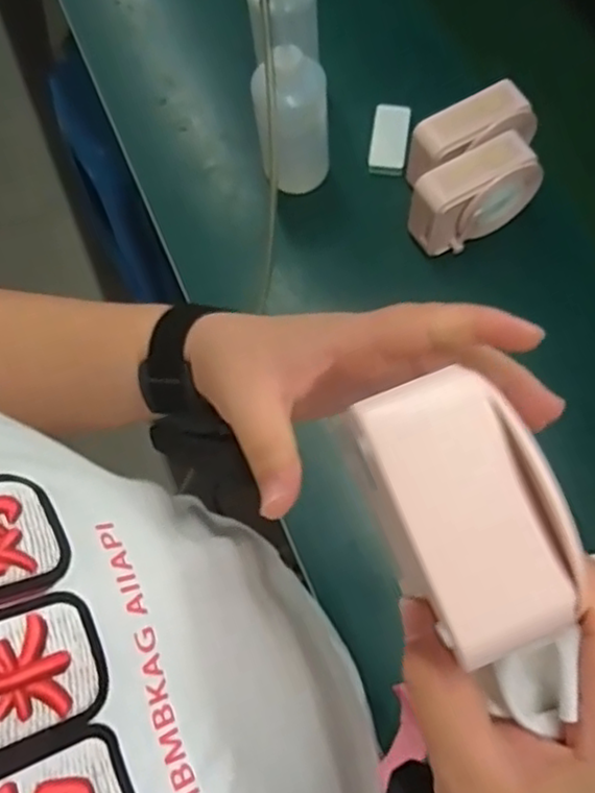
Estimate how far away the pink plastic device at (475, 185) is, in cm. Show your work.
Opposite edges: (408, 230), (537, 159)
Real size ≈ 15.5 cm
Size in pixels = √((537 - 408)² + (230 - 159)²) = 147 px
Focal length ≈ 700 px
Distance = focal length · real size / size in pixels = 700 · 15.5 / 147 = 73.8 cm
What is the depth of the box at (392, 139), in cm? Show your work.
Opposite edges: (394, 105), (384, 174)
Real size ≈ 8.3 cm
Size in pixels = √((394 - 384)² + (174 - 105)²) = 70 px
Distance = focal length · real size / size in pixels = 700 · 8.3 / 70 = 83.0 cm
